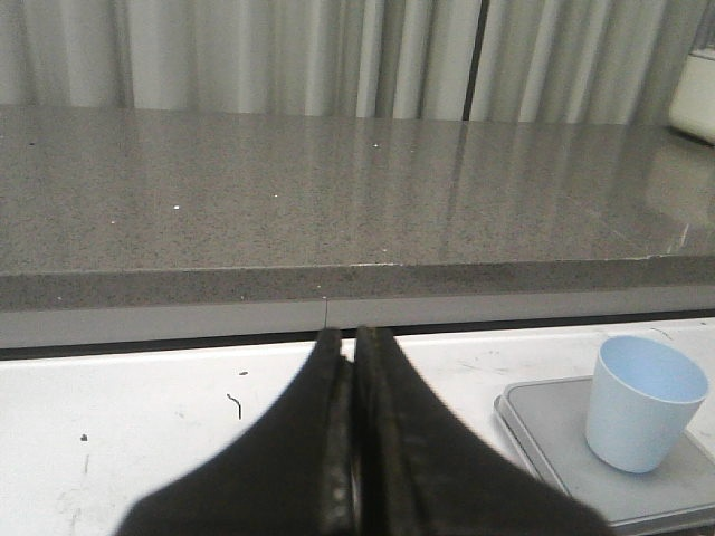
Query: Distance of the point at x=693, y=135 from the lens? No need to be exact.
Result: In camera coordinates, the point at x=693, y=135 has a depth of 116 cm.
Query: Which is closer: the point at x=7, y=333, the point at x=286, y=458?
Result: Of the point at x=7, y=333 and the point at x=286, y=458, nearest the camera position is the point at x=286, y=458.
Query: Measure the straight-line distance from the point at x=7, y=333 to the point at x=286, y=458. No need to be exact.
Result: The vector from the point at x=7, y=333 to the point at x=286, y=458 has a length of 57 cm.
